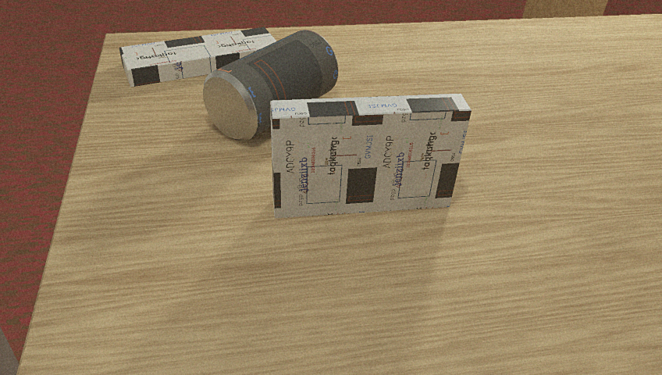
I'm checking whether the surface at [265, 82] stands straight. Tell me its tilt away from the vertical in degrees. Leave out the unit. 46
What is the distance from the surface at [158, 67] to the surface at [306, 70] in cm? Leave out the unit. 16.5
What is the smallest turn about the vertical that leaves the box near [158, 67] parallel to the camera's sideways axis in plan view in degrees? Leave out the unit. 24
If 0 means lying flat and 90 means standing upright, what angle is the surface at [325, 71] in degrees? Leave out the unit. 75
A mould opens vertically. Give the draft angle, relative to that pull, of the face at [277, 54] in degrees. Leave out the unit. 79
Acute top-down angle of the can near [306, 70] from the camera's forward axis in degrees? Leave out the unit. 36
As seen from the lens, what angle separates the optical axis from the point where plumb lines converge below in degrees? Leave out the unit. 51
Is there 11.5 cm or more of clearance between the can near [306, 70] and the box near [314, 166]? nope
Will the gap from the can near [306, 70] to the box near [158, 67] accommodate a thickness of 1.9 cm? yep
